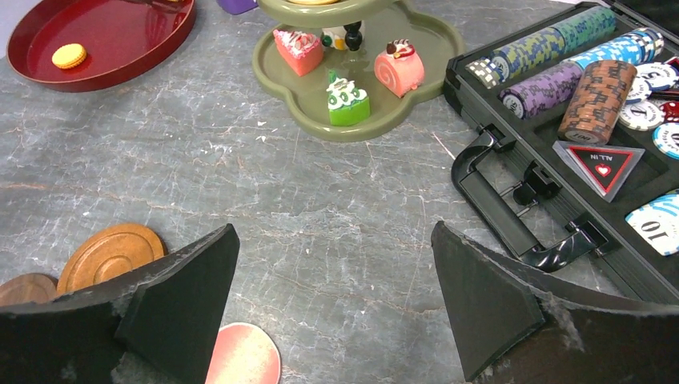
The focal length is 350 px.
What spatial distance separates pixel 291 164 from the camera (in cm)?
39.8

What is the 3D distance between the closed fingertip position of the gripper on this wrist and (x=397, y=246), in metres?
0.20

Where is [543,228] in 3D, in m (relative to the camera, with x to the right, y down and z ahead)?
(0.195, 0.033, 0.326)

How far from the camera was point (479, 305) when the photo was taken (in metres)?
0.10

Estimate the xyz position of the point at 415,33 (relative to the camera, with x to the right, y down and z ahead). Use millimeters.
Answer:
(107, -222, 478)

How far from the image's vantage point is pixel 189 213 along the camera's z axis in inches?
14.99

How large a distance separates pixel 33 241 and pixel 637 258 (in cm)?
58.1

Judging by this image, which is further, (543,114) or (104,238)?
(104,238)

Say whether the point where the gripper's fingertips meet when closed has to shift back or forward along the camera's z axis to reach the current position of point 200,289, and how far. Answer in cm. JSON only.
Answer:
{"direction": "back", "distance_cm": 4.1}

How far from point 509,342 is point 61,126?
1.935 ft

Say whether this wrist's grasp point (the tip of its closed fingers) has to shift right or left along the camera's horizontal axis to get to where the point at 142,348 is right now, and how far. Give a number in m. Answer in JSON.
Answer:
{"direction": "left", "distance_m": 0.042}

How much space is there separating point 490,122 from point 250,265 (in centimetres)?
27.9

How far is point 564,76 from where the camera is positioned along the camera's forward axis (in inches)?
13.04

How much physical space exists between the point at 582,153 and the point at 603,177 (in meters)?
0.03

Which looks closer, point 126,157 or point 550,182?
point 550,182

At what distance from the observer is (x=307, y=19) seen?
0.30 meters

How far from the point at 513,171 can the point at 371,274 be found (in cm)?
17.5

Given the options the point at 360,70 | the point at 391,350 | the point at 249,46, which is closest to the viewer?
the point at 391,350

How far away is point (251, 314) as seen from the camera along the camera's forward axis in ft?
1.05

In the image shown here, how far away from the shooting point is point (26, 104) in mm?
504

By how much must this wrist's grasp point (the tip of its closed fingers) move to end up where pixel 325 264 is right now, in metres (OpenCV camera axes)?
(-0.010, 0.052, 0.186)

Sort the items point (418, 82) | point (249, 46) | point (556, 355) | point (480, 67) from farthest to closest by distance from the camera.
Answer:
point (249, 46) → point (418, 82) → point (480, 67) → point (556, 355)

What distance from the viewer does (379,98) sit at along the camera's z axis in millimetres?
427

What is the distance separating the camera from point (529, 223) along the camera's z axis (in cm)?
33.0

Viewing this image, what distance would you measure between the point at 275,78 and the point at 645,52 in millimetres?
411

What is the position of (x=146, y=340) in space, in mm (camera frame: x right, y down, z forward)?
(-44, 34, 79)

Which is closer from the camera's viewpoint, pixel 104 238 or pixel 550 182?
pixel 550 182
